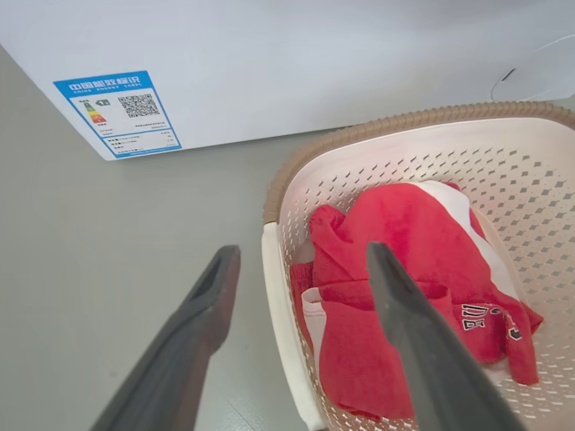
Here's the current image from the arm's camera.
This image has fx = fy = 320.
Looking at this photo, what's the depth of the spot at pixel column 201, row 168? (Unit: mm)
Around 384 mm
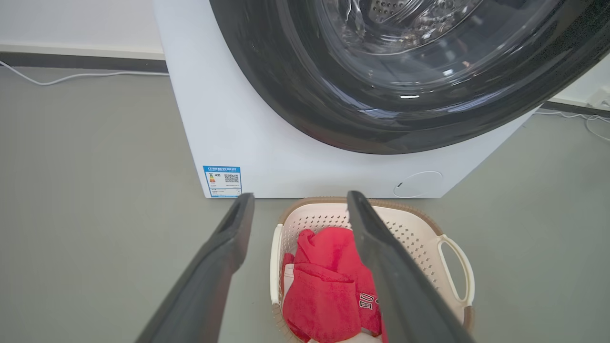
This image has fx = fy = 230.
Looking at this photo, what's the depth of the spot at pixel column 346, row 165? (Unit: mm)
Around 463 mm
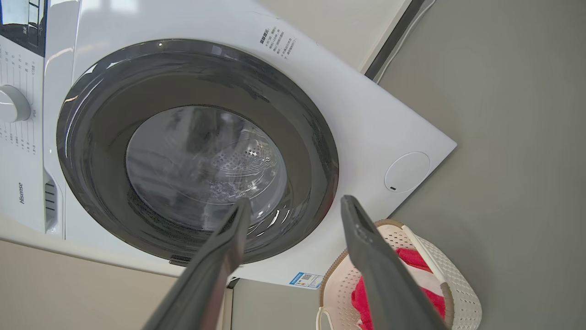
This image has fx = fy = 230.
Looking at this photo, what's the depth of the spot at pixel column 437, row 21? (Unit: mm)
Around 736 mm
